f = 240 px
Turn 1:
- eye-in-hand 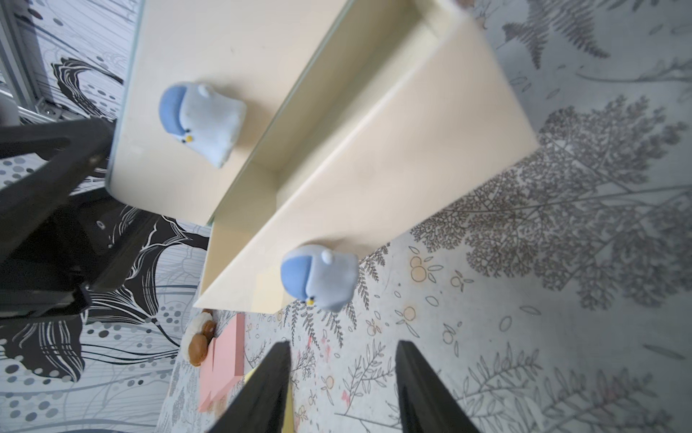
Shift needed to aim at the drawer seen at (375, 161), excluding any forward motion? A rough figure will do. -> Right by 1 centimeter, up by 7 centimeters.
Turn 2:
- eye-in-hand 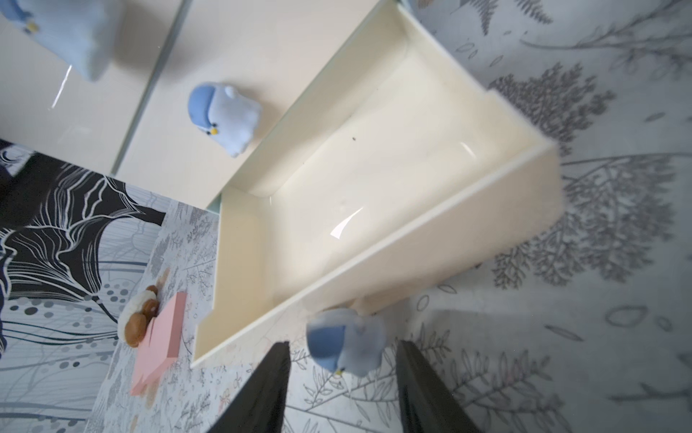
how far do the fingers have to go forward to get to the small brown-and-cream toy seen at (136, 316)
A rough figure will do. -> 20 centimeters.
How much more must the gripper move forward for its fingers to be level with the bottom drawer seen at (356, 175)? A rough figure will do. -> 9 centimeters.
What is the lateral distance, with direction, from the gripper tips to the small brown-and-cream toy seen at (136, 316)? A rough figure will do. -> Left by 32 centimeters.
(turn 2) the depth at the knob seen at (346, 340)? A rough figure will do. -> 9 centimeters.
